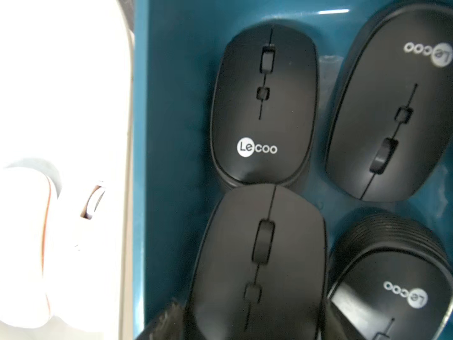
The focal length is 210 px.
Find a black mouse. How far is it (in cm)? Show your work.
Location: (253, 313)
Endpoints: (194, 272), (322, 299)
Size in pixels = sqrt((322 - 194)^2 + (299 - 272)^2) = 131 px
Physical size ≈ 5.3 cm
Distance from the camera = focal length * physical size / size in pixels = 210 * 5.3 / 131 = 8.5 cm
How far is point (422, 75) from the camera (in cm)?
9.4
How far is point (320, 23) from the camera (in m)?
0.12
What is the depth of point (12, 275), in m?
0.14
